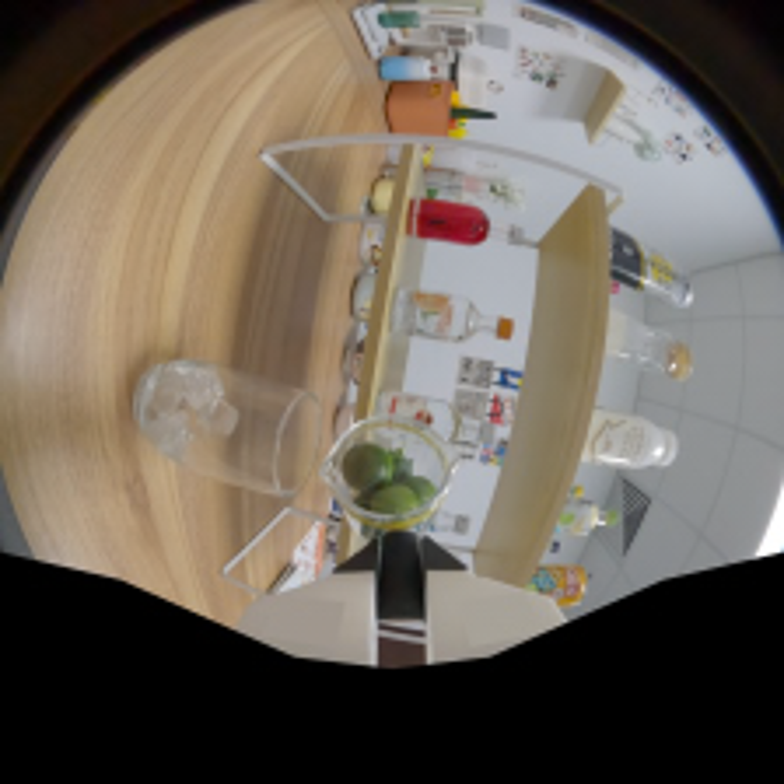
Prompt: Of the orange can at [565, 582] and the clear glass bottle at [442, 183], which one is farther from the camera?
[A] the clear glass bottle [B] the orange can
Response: A

